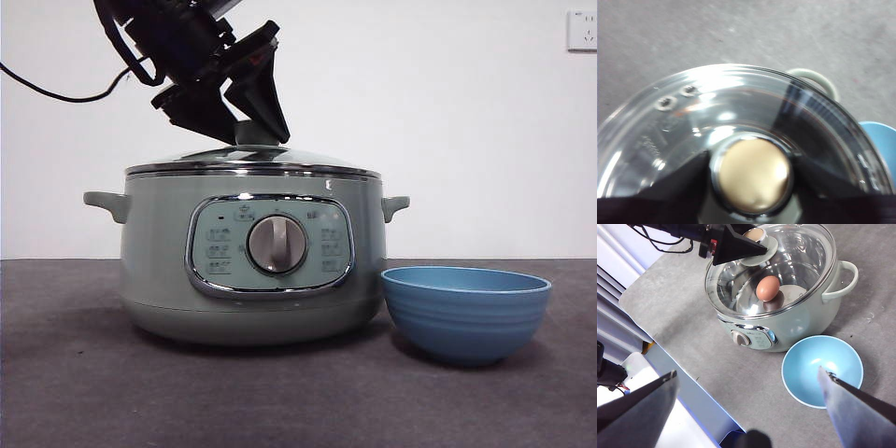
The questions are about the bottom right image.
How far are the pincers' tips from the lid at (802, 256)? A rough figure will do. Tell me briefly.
Something like 0.34 m.
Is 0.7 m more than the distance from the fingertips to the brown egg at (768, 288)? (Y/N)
Y
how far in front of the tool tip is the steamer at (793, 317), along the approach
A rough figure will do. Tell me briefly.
Roughly 0.19 m.
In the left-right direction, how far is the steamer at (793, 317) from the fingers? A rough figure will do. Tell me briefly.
From here, 0.07 m right.
